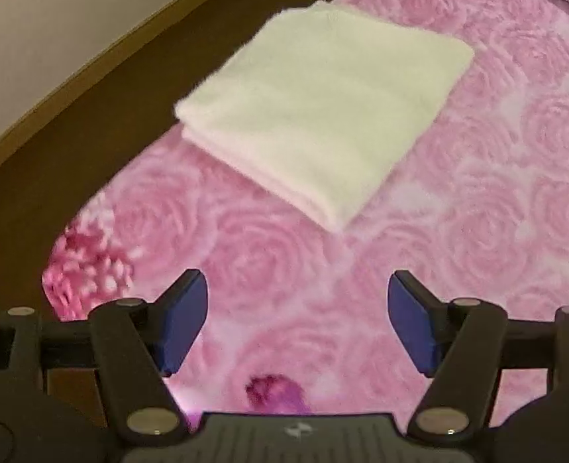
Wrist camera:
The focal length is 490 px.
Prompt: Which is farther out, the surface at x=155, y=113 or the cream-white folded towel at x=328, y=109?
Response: surface at x=155, y=113

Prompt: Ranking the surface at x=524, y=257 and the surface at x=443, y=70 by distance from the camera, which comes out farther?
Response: surface at x=443, y=70

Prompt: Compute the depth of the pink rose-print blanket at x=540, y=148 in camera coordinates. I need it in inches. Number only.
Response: 21.3

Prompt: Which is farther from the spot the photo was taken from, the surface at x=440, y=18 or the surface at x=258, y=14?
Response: surface at x=258, y=14

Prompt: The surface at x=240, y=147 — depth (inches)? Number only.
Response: 19.5

